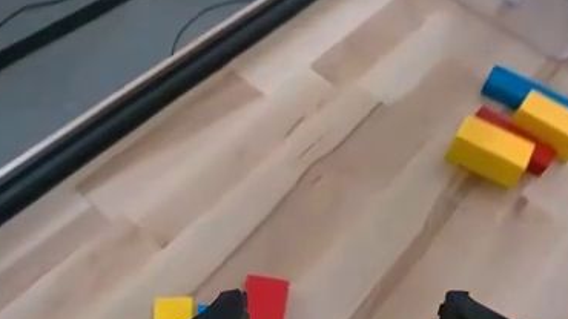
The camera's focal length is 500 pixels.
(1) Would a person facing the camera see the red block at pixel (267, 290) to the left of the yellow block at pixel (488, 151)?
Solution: no
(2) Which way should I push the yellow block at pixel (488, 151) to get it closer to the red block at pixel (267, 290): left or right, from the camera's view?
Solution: left
